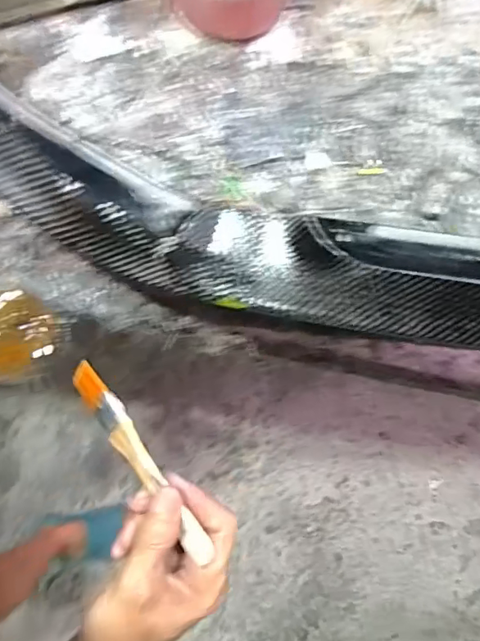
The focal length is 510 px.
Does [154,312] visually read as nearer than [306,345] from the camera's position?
Yes

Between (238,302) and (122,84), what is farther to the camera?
(122,84)

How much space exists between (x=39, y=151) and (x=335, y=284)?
0.295 meters

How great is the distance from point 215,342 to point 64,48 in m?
0.422

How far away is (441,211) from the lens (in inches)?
22.01

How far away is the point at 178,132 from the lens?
0.609 meters

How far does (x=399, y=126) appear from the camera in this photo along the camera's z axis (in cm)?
60.5

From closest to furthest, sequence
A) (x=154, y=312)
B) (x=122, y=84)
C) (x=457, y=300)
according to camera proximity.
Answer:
(x=457, y=300) → (x=154, y=312) → (x=122, y=84)

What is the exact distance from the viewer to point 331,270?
17.53 inches

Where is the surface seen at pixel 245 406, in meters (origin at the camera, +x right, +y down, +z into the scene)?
(0.013, 0.216, 1.283)

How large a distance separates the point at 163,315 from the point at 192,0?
0.410 metres

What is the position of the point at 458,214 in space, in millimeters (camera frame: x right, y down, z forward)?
(243, -118, 565)

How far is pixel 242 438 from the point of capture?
1.267 metres

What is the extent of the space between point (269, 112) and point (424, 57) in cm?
21.1

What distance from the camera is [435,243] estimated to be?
0.442 metres

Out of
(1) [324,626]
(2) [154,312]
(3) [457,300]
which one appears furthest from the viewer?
(1) [324,626]

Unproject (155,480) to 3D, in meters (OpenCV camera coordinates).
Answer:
(-0.051, 0.096, 0.305)

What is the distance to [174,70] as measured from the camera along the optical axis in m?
0.632

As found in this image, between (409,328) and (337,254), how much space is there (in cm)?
9.5

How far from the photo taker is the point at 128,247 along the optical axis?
0.457 metres

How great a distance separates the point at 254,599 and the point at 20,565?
1.889 feet

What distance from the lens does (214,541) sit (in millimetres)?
298

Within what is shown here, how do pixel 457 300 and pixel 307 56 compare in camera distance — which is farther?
pixel 307 56
